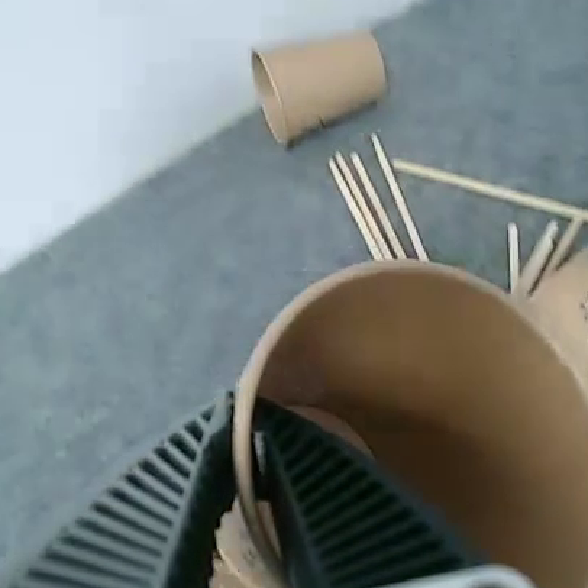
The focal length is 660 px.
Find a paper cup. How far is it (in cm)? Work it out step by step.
Position in the image: (315, 83)
Edges: (314, 42), (328, 123)
Size in the image = sqrt((328 - 314)**2 + (123 - 42)**2) = 82 px
Real size ~ 5.8 cm
Depth = focal length * real size / size in the image = 660 * 5.8 / 82 = 46.7 cm
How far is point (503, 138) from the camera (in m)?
0.417
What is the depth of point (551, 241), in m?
0.385
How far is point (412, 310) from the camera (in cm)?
15.3
